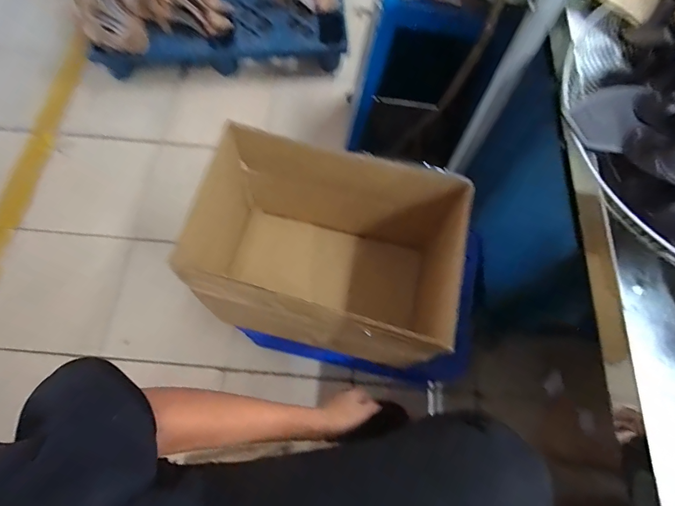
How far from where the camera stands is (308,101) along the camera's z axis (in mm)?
1669

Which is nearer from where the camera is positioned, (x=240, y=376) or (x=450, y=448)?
(x=450, y=448)

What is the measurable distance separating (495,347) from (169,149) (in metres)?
1.437

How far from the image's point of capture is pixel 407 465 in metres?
0.406

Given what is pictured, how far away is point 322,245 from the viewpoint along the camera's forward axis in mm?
963

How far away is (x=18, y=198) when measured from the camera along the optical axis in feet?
4.511

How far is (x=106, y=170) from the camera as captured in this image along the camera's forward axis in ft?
4.976

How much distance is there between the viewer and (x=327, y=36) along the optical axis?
1.594 meters

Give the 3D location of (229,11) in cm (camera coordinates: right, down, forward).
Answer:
(-44.5, -99.0, 153.4)

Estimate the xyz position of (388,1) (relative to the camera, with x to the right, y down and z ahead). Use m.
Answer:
(0.104, -0.512, 0.767)

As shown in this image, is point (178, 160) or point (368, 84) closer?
point (368, 84)

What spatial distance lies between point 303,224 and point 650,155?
0.721 metres

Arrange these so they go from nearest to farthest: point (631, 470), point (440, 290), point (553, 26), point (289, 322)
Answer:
point (631, 470)
point (553, 26)
point (289, 322)
point (440, 290)

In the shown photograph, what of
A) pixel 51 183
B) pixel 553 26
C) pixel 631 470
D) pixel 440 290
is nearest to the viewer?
pixel 631 470

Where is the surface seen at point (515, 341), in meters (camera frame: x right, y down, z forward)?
(0.539, 0.269, 1.120)

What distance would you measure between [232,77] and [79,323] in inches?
46.03

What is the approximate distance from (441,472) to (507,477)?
6.7cm

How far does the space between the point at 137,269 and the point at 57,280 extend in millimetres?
246

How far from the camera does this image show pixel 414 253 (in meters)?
0.961

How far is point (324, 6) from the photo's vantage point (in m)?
1.600

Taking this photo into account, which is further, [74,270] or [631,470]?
[74,270]

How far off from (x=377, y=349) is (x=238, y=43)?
145.4 centimetres

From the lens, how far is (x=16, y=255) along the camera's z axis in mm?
1231
